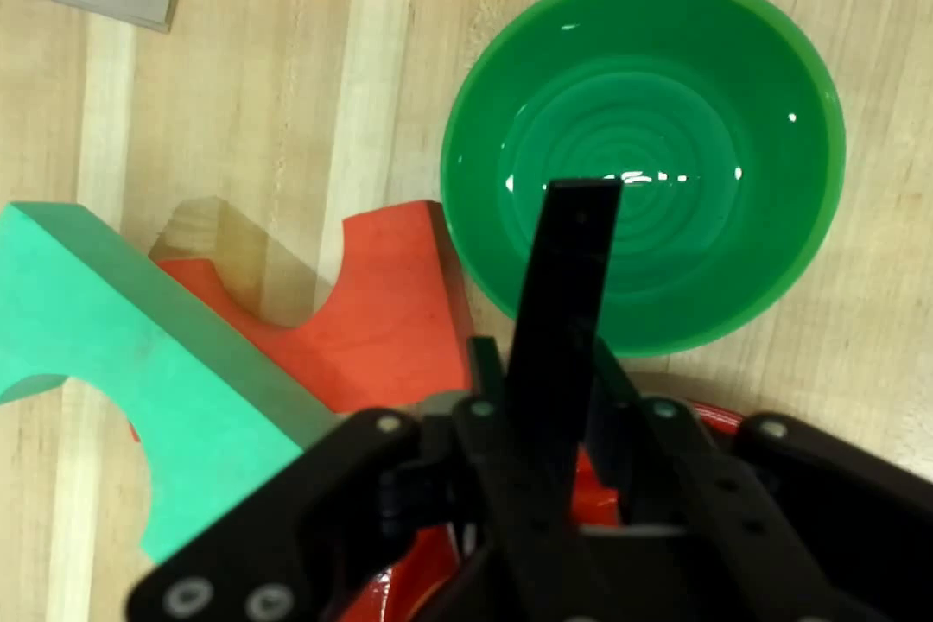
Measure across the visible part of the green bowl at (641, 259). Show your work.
Actual size ≈ 12.2 cm
Opposite edges: (441, 178), (842, 178)
Apparent size = 842 - 441 = 401 px
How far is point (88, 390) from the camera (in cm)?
32.8
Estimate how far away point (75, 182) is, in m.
0.32
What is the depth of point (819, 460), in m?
0.11
